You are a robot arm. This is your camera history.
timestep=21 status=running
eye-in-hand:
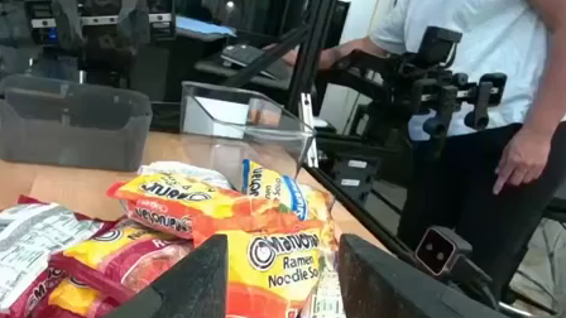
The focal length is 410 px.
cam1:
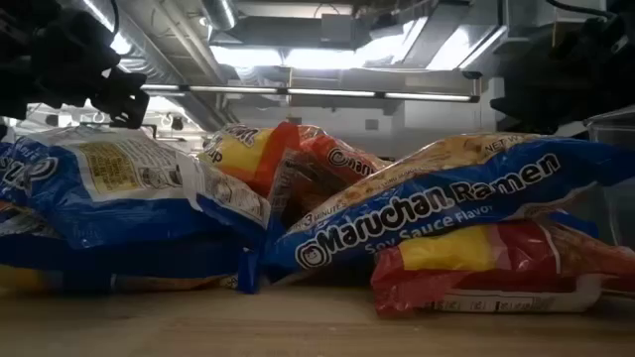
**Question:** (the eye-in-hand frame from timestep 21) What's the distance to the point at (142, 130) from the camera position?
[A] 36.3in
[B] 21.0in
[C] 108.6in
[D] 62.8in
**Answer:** B

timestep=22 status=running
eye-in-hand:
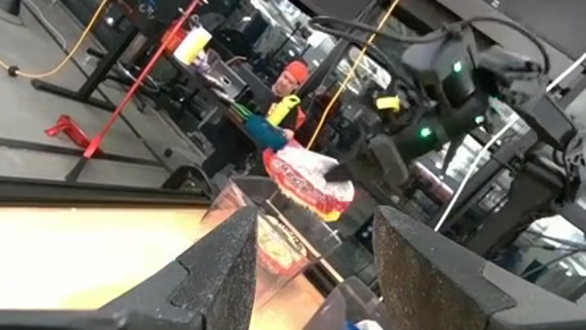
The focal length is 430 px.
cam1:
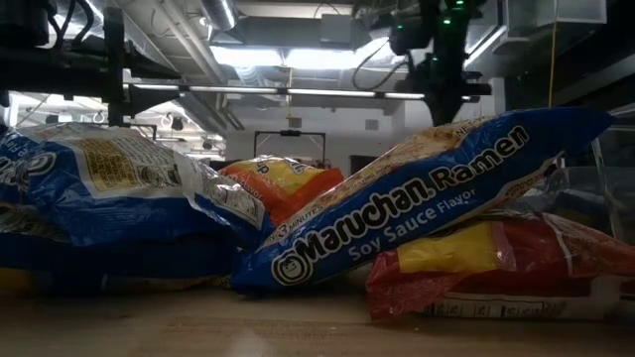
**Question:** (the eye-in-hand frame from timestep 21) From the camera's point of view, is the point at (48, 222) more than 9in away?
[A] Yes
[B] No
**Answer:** A

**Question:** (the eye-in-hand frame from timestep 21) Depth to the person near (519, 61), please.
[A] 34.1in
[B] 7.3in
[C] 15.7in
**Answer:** A

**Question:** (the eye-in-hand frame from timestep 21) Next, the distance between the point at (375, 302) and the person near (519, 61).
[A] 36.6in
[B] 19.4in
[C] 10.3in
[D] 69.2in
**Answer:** A

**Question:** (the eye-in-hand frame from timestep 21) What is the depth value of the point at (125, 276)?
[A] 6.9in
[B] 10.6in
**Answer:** B

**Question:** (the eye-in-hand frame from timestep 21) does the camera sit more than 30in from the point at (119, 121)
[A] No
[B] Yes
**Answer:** A

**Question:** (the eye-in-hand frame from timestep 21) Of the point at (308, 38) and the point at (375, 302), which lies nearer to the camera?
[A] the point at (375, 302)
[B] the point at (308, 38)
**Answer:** A

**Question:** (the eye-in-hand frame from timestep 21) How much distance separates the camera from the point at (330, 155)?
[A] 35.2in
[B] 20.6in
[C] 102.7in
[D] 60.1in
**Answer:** A

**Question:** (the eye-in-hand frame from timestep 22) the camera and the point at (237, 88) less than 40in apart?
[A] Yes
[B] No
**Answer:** B

